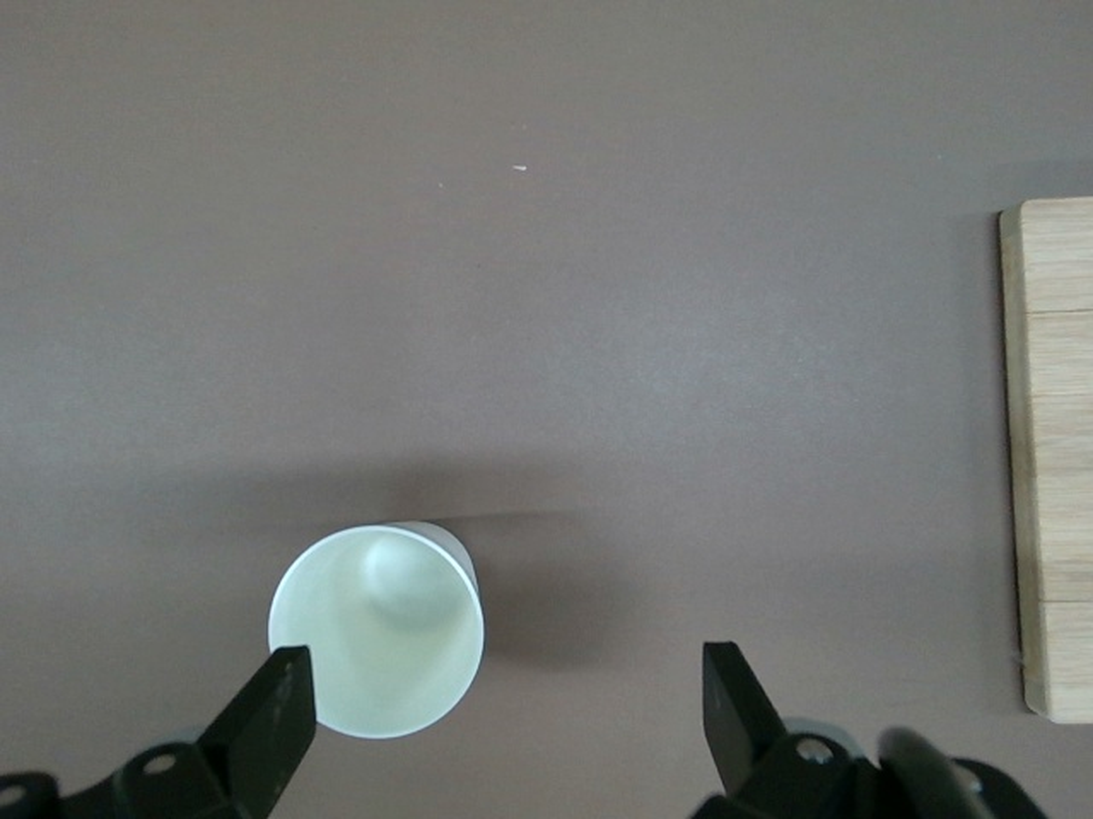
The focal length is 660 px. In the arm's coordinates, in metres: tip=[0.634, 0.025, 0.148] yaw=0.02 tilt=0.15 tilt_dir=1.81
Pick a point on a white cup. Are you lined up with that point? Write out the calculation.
White cup: at (381, 598)
Where the gripper would land: (536, 549)
Offset right in the image: about -0.073 m
Offset up in the image: about -0.023 m
Image right, in the arm's axes = (cos(yaw), sin(yaw)) = (cos(0.02), sin(0.02)) = (1.000, 0.020)
Image up, in the arm's axes = (-sin(yaw), cos(yaw)) = (-0.020, 1.000)
Move = offset right * image right + offset up * image up = -0.073 * (1.000, 0.020) + (-0.023) * (-0.020, 1.000) = (-0.073, -0.024) m
New position = tip + move = (0.634, 0.025) + (-0.073, -0.024) = (0.561, 0.001) m
Length of the move = sqrt((-0.073)^2 + (-0.024)^2) = 0.077 m
Lined up (within 0.02 m)? 0.077 >= 0.02, so no
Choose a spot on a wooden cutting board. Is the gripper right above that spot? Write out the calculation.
Wooden cutting board: at (1046, 231)
Where the gripper would land: (536, 549)
Offset right in the image: about 0.234 m
Offset up in the image: about 0.142 m
Image right, in the arm's axes = (cos(yaw), sin(yaw)) = (cos(0.02), sin(0.02)) = (1.000, 0.020)
Image up, in the arm's axes = (-sin(yaw), cos(yaw)) = (-0.020, 1.000)
Move = offset right * image right + offset up * image up = 0.234 * (1.000, 0.020) + 0.142 * (-0.020, 1.000) = (0.231, 0.147) m
New position = tip + move = (0.634, 0.025) + (0.231, 0.147) = (0.865, 0.172) m
Length of the move = sqrt(0.231^2 + 0.147^2) = 0.274 m
Lined up (within 0.02 m)? 0.274 >= 0.02, so no
